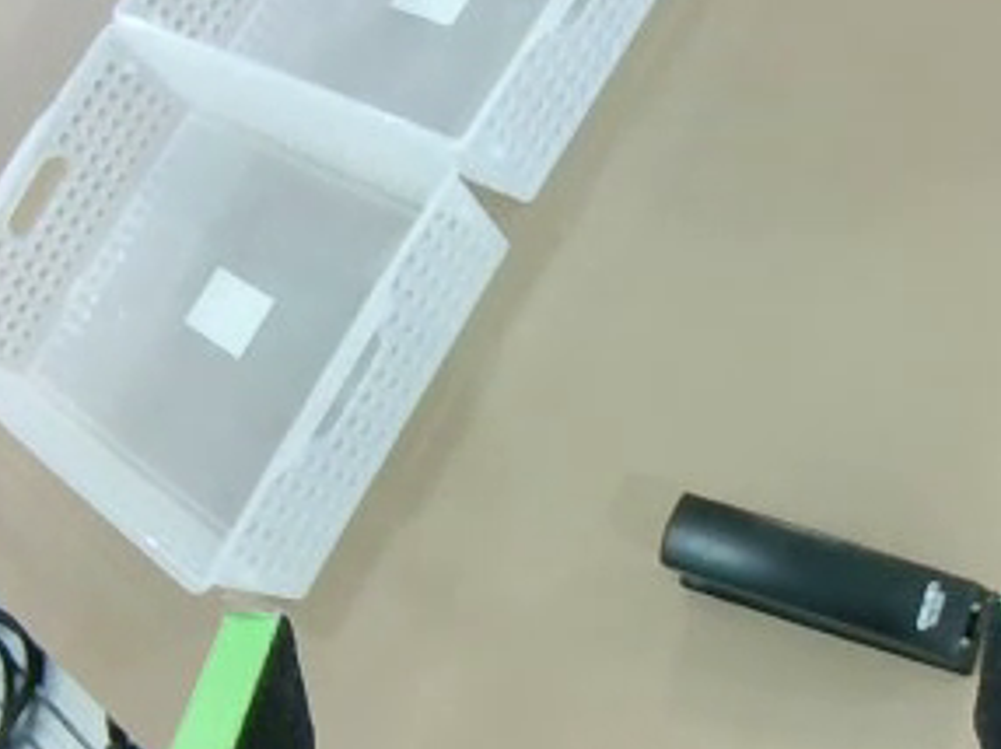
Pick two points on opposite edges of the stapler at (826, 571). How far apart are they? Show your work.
Real size ~ 3.2 cm
Edge pixels: (809, 628), (836, 541)
Size in the image = sqrt((836 - 809)**2 + (628 - 541)**2) = 91 px
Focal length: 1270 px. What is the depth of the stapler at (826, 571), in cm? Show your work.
Depth = focal length * real size / size in the image = 1270 * 3.2 / 91 = 44.7 cm
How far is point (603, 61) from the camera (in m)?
0.601
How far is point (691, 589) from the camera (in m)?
0.489
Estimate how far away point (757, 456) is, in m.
0.502
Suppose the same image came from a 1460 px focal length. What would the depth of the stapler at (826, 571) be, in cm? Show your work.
Depth = focal length * real size / size in the image = 1460 * 3.2 / 91 = 51.3 cm
